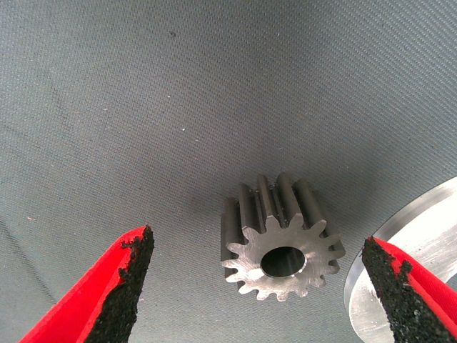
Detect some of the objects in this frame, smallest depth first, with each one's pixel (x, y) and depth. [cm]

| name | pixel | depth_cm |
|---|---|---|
| metal gear | [277, 239] | 8.7 |
| silver metal disc | [425, 229] | 11.0 |

